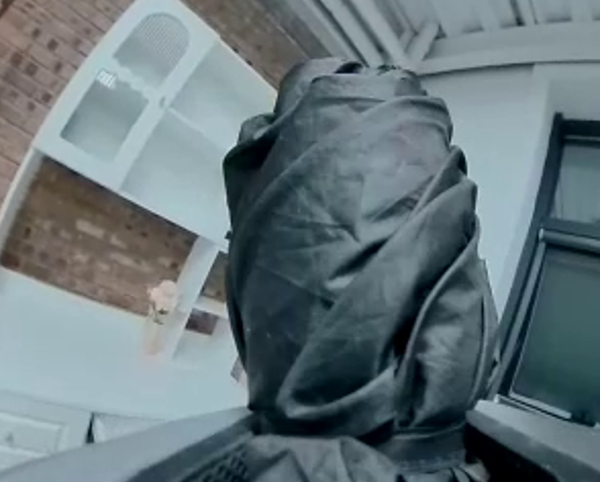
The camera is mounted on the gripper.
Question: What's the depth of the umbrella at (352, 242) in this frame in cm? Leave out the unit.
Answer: 9.4

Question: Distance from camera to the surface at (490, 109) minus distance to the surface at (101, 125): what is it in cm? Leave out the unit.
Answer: 41.9

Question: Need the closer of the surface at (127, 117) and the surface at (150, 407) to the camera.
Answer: surface at (150, 407)

